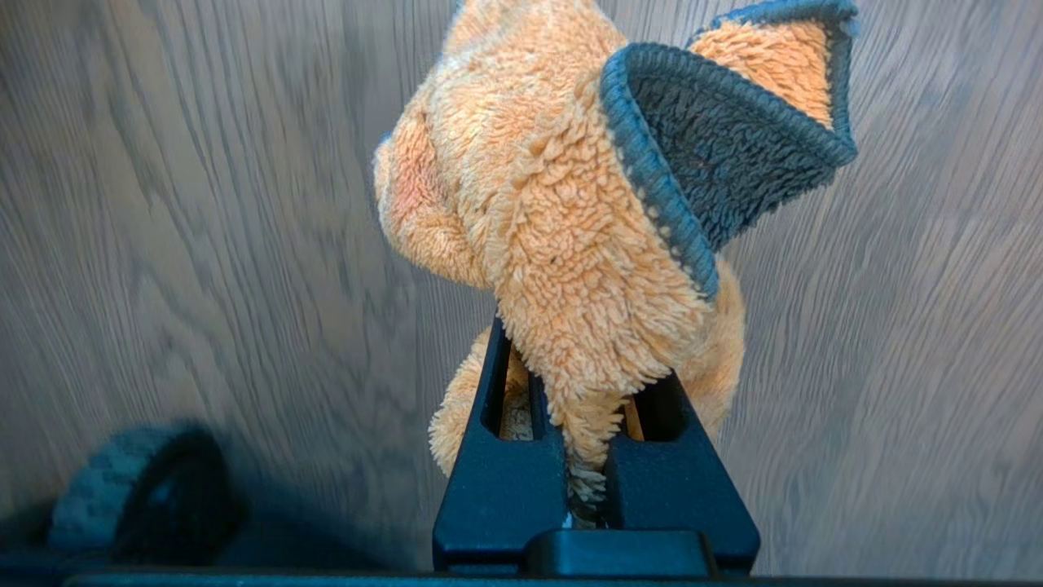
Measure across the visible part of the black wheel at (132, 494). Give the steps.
Real size: about 14.2 cm
Opposite edges: (65, 494), (234, 494)
Size in the image = 234 - 65 = 169 px
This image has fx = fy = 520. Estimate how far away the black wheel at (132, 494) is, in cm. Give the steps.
Depth = focal length * real size / size in the image = 520 * 14.2 / 169 = 43.7 cm
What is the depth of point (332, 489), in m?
0.52
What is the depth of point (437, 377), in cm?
46.4
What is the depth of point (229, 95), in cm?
38.1
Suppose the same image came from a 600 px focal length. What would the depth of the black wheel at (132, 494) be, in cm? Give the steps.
Depth = focal length * real size / size in the image = 600 * 14.2 / 169 = 50.4 cm
